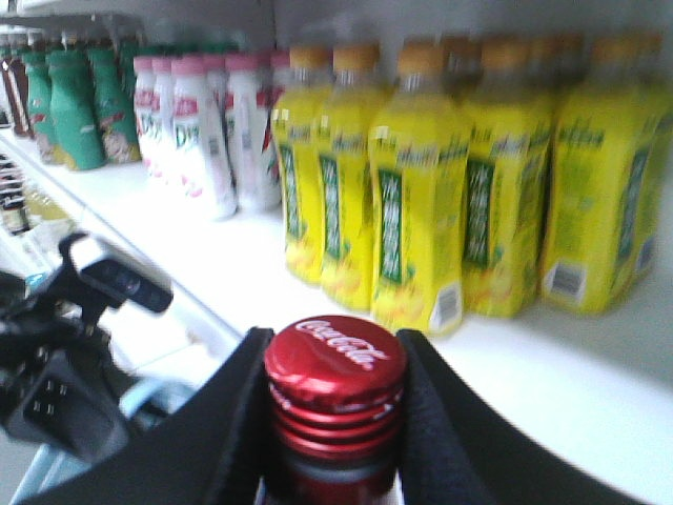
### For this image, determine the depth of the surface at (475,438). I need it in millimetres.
71

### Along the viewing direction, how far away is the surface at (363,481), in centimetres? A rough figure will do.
7

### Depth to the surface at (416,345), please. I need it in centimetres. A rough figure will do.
10

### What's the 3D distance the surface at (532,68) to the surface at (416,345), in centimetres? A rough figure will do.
36

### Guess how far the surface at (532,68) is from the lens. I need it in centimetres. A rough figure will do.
40

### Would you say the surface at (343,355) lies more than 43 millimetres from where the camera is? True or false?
True.

